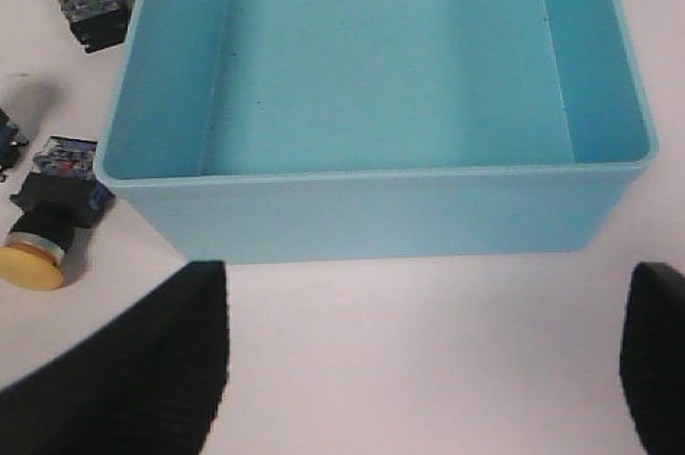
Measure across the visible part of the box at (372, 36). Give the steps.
Physical size ≈ 23.5 cm
Edges: (129, 36), (626, 36)
Apparent size = 626 − 129 = 497 px
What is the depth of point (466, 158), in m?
0.422
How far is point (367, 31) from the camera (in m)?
0.476
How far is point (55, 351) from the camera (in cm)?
36.4
